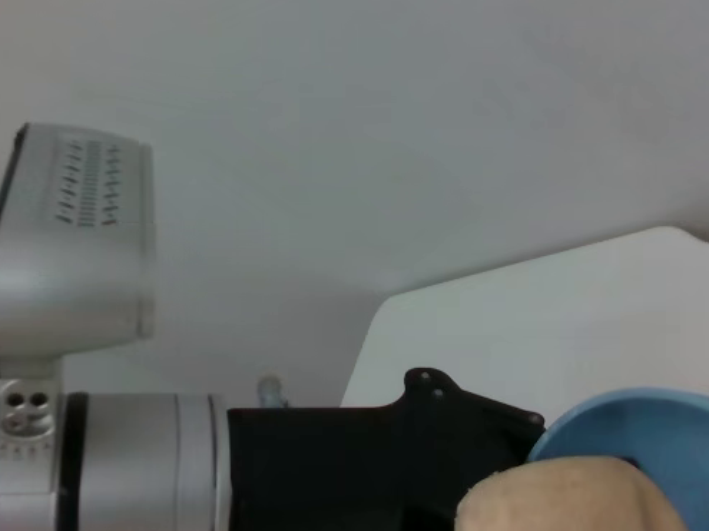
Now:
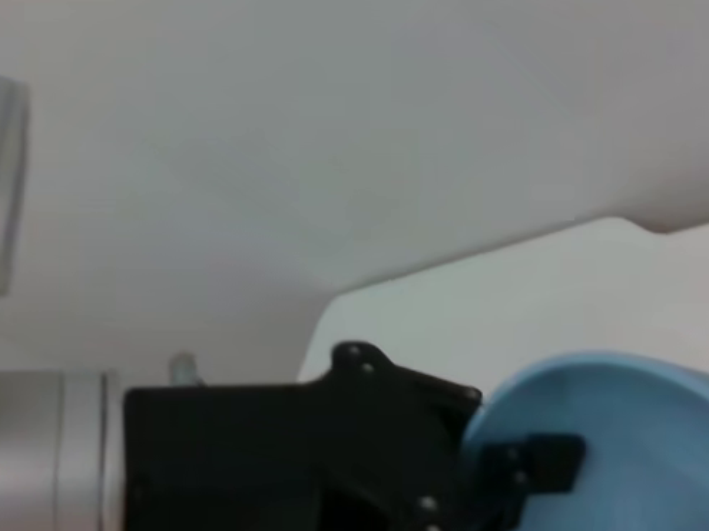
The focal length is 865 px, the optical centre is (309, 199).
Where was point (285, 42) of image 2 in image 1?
[344, 61]
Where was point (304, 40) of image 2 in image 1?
[362, 60]
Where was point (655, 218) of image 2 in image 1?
[706, 225]
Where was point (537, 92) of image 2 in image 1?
[591, 108]
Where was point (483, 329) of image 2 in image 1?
[536, 335]
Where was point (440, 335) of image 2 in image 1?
[493, 339]
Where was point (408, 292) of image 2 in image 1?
[461, 296]
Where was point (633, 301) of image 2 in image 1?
[687, 311]
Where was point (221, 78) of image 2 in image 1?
[281, 93]
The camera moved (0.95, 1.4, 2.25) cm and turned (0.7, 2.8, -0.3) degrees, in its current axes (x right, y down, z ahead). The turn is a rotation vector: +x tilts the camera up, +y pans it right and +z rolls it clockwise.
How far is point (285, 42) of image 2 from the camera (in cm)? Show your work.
Match in image 1: (344, 61)
Lens distortion: small
Corrected for the turn = (344, 61) rotated by (-0.7, -2.8, 0.3) degrees = (302, 72)
Parallax in y = 72 − 42 = 30 px
Pixels from centre = 72 − 199 = -127 px
Depth = (focal length × move down − pixels from centre × move ahead) ÷ parallax = (865 × 1.4 − (-127) × 2.25) ÷ 30 = (1211 − (-285.75)) ÷ 30 = 1496.75 ÷ 30 = 49.9 cm
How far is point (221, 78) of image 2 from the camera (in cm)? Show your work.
Match in image 1: (281, 93)
Lens distortion: small
Corrected for the turn = (281, 93) rotated by (-0.7, -2.8, 0.3) degrees = (239, 103)
Parallax in y = 103 − 78 = 25 px
Pixels from centre = 103 − 199 = -96 px
Depth = (focal length × move down − pixels from centre × move ahead) ÷ parallax = (865 × 1.4 − (-96) × 2.25) ÷ 25 = (1211 − (-216)) ÷ 25 = 1427 ÷ 25 = 57.1 cm
